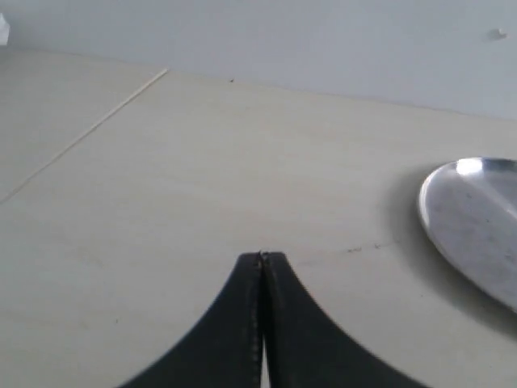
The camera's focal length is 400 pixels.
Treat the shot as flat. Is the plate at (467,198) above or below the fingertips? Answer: Above
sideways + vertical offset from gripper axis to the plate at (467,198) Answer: 233 mm to the right; 108 mm down
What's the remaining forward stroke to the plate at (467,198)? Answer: Approximately 309 mm
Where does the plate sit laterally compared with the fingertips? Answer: 233 mm to the right
